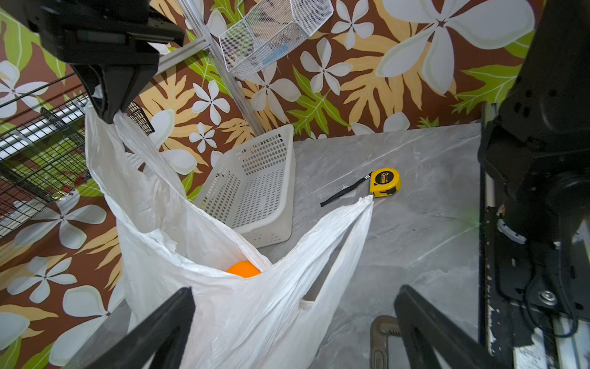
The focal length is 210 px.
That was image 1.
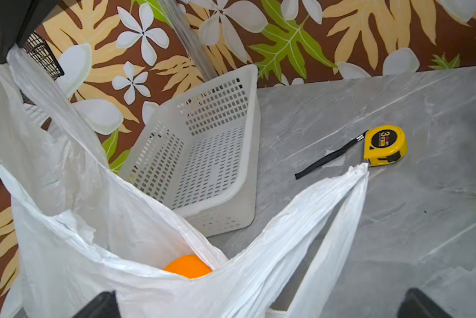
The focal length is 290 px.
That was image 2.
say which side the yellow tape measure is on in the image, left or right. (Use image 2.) right
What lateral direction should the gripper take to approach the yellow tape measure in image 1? right
